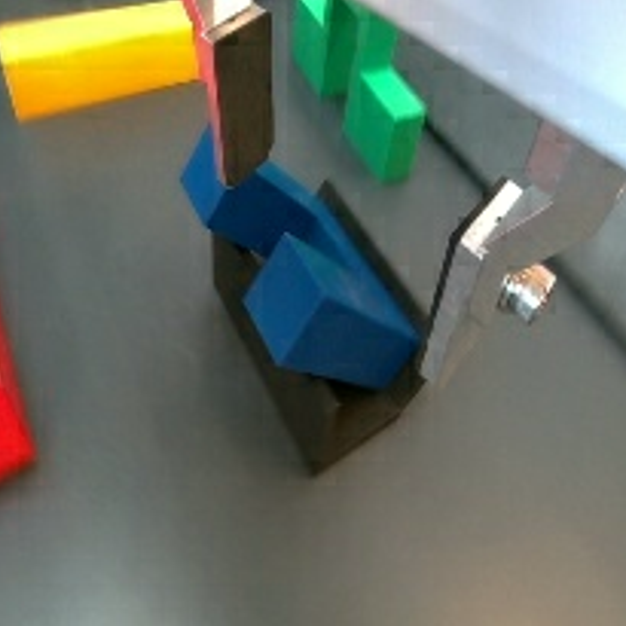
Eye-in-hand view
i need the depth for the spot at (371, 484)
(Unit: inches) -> 9.9
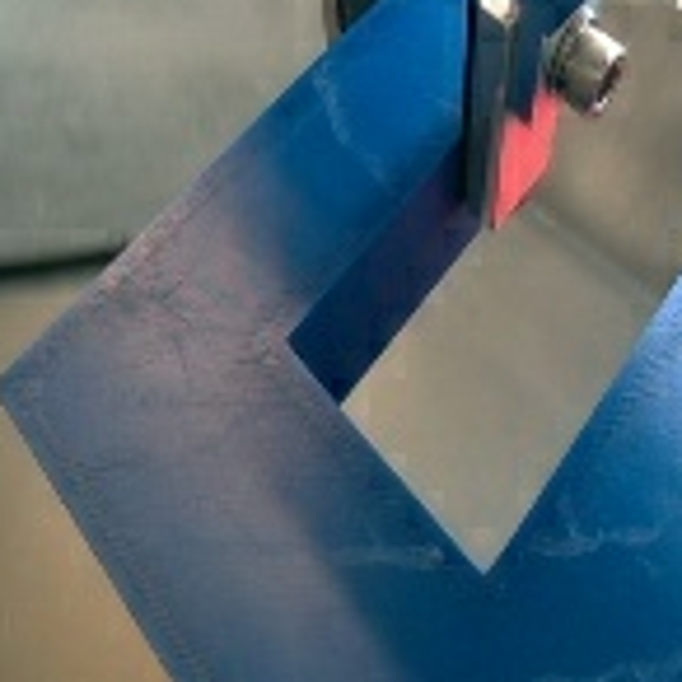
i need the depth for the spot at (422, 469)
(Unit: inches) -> 11.0
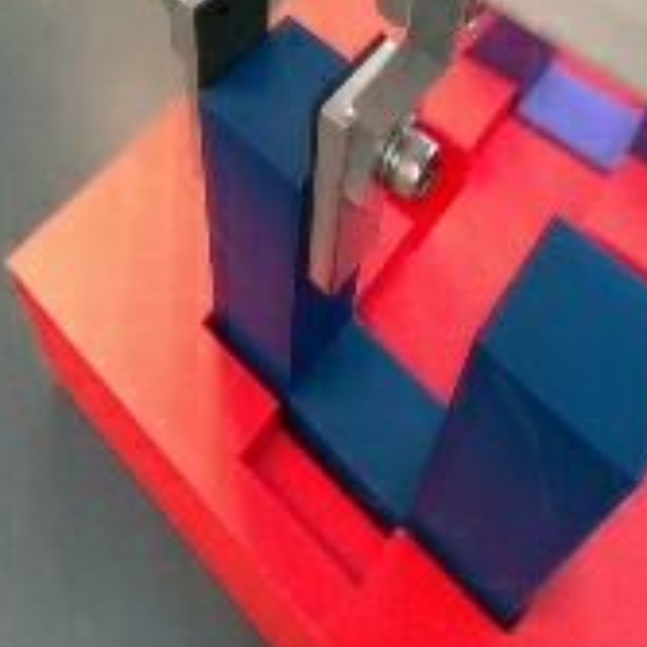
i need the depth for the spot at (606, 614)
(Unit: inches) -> 6.0
